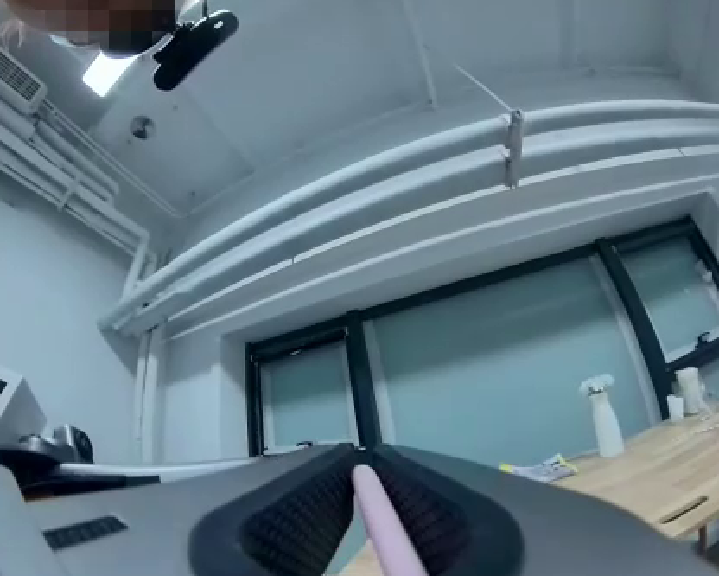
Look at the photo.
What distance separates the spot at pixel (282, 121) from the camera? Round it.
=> The spot at pixel (282, 121) sits about 182 centimetres away.
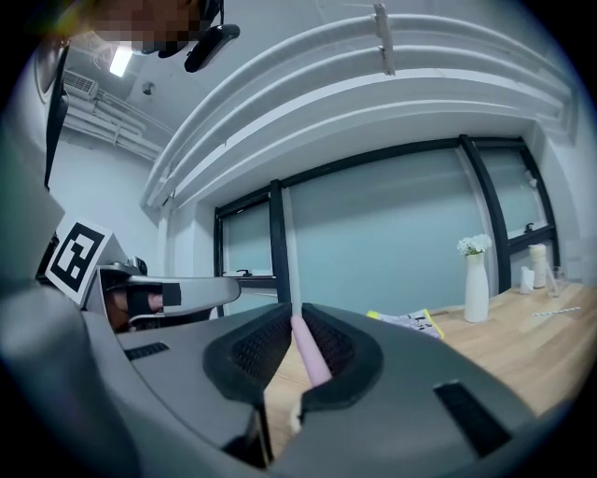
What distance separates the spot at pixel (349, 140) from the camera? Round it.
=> The spot at pixel (349, 140) sits about 77 centimetres away.
